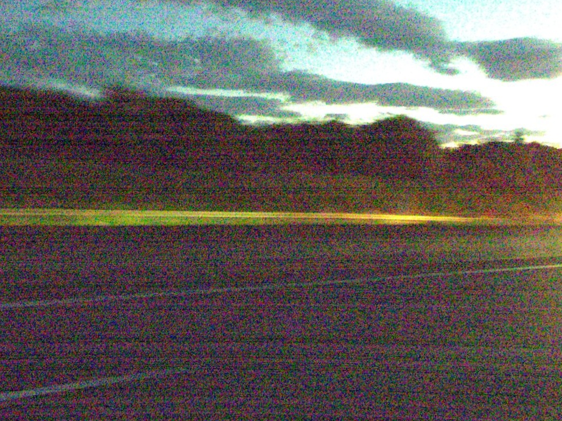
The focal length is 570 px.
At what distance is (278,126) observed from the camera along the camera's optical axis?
56.3m

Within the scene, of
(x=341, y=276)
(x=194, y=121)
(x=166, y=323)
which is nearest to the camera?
(x=166, y=323)

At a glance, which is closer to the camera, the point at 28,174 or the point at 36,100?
the point at 28,174

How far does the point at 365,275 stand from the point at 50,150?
33511 millimetres

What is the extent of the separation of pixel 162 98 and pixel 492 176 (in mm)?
36284

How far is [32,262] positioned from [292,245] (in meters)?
5.74

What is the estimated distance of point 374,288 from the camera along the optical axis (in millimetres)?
10762

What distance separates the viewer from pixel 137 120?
4299 centimetres

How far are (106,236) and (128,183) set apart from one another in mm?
27861

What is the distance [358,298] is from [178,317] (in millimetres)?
3469

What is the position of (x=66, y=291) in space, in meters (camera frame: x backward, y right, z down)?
(-8.51, -3.31, 1.22)

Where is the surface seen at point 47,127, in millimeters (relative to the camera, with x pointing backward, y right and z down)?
(-40360, -17202, -5921)

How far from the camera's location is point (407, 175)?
196 ft

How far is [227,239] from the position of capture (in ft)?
38.0

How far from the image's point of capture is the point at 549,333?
25.0 ft

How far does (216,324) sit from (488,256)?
41.3 feet

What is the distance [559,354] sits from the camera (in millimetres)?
6589

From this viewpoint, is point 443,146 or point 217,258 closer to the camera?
point 217,258

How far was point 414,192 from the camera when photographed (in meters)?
54.5

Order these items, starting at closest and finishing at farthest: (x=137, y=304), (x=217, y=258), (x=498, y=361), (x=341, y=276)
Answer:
(x=498, y=361), (x=137, y=304), (x=217, y=258), (x=341, y=276)

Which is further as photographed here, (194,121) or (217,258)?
(194,121)

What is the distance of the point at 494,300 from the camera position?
1028 centimetres

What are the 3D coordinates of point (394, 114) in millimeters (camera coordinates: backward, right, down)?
(-66754, 12222, -10209)
